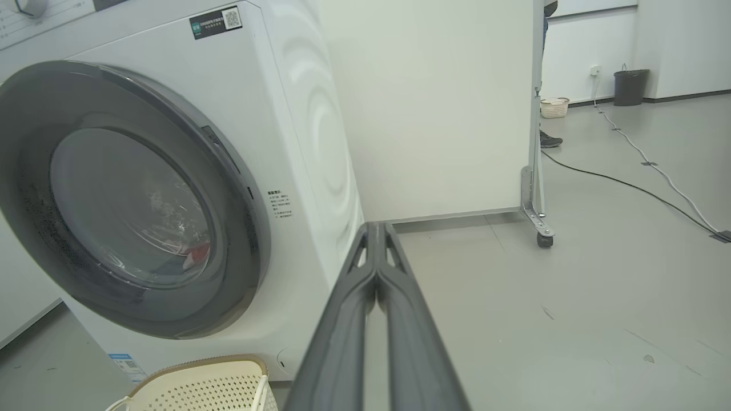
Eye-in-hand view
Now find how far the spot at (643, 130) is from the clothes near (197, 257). 2621 mm.
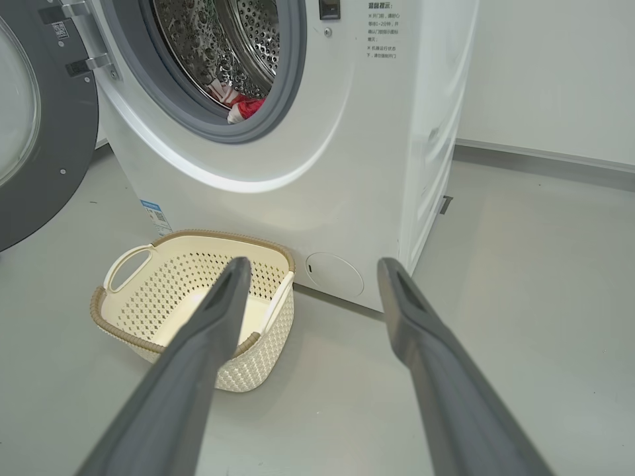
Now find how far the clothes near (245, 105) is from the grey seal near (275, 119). 108 mm.
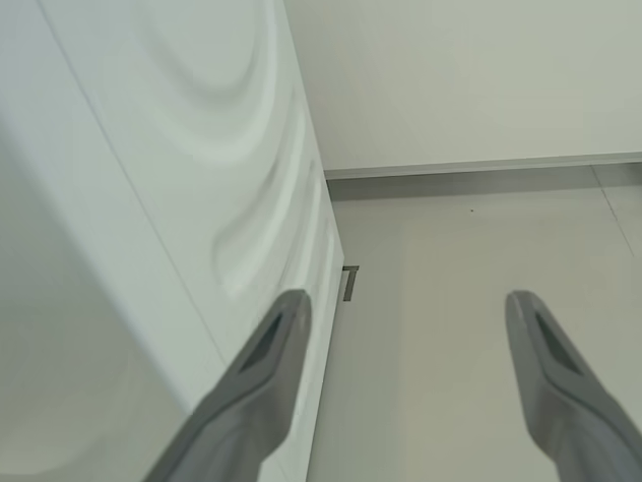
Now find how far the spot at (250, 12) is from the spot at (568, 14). 466 mm.
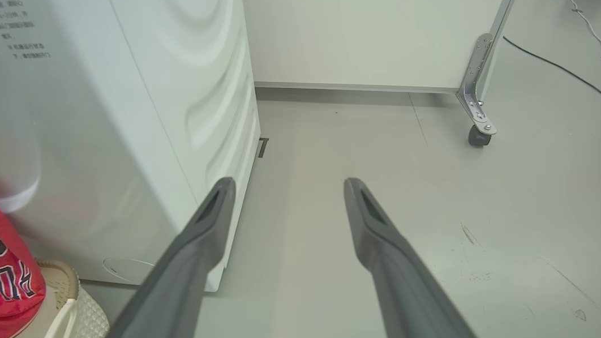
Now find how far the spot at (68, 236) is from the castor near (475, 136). 891 mm.
